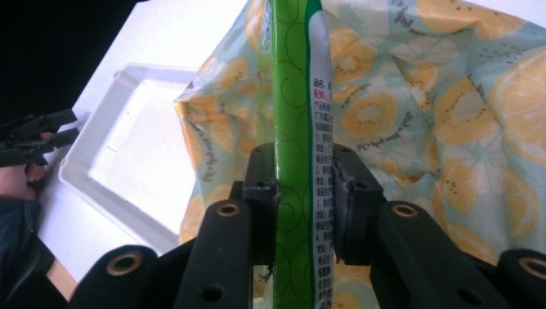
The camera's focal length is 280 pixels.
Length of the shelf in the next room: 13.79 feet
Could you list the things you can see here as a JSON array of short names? ["green package", "fruit-patterned bag or cloth", "white tray", "black gripper jaws", "second black gripper", "hand", "dark sleeve", "white table"]
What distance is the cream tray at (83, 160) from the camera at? Looks like 44.4 cm.
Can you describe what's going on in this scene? A black gripper holds a green package upright over a white table, with a crinkled, fruit-patterned bag or cloth behind it. An empty white tray sits to the left. At the left edge, part of a person's hand and dark sleeve can be seen beside another black gripper.
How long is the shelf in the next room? The shelf in the next room is 13.79 feet long.
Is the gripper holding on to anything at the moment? Yes, it has a green package with a white printed label between its jaws.
